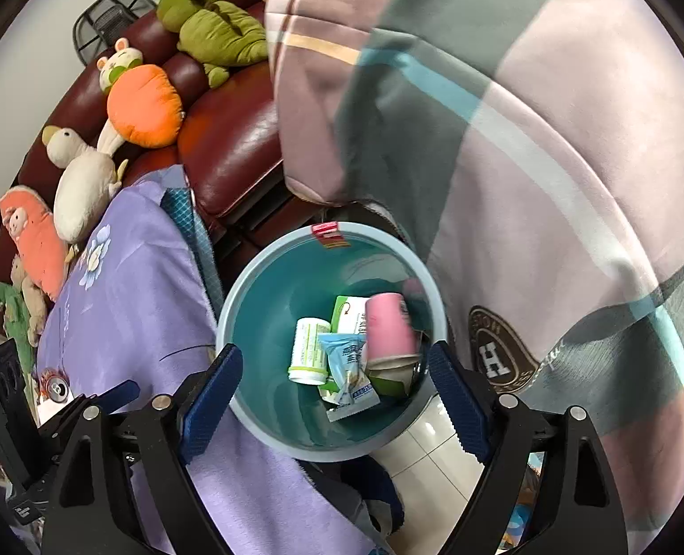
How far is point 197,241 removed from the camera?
43.5 cm

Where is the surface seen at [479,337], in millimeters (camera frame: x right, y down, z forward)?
(103, 45, 185)

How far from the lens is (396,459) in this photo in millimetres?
536

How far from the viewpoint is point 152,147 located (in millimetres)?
627

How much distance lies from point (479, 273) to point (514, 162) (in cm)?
8.0

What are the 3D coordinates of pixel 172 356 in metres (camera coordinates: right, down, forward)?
(-0.170, 0.080, 0.228)

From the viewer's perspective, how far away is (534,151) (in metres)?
0.09

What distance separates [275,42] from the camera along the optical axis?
22.8 cm

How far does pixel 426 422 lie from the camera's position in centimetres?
54.8

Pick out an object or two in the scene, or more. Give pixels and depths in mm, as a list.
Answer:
- green-white box (352, 313): 401 mm
- striped sweater (541, 188): 95 mm
- white bottle (309, 350): 362 mm
- round blue trash bin (234, 308): 291 mm
- pink paper cup (387, 330): 320 mm
- crumpled blue wrapper (350, 366): 342 mm

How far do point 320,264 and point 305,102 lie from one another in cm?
20.1

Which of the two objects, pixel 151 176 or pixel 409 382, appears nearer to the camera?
pixel 409 382

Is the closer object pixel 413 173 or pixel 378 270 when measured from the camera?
pixel 413 173

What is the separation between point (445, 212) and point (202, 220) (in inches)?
17.60

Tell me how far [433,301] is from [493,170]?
0.422 feet

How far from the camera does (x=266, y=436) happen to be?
220 mm

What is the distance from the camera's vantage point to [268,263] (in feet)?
1.00

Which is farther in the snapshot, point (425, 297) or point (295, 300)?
point (295, 300)
